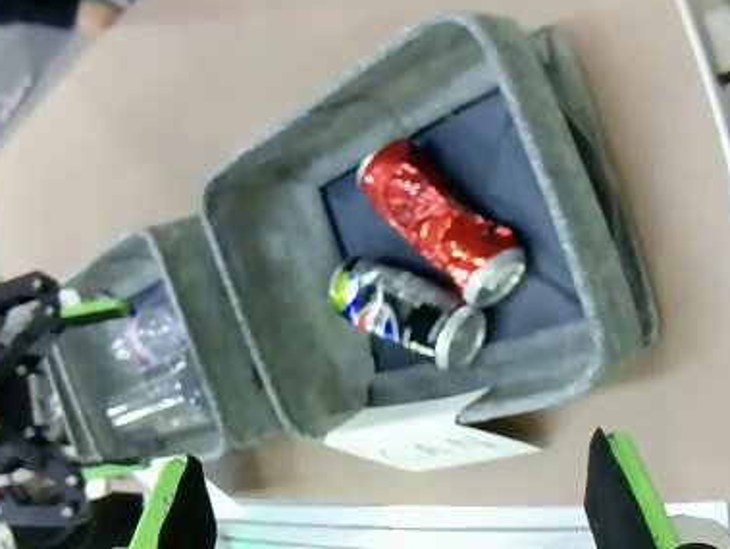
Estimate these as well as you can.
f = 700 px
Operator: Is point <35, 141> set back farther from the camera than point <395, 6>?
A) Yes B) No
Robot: A)
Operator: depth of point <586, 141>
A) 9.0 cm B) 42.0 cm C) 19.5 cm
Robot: B)
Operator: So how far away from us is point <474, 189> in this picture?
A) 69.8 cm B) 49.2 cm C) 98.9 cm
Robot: B)
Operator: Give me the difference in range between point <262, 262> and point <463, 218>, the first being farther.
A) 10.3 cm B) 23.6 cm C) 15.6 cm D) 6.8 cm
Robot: A)
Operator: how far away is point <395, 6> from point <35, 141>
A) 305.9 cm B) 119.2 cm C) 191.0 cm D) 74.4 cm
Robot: D)
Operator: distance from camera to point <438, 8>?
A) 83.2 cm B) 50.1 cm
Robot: B)
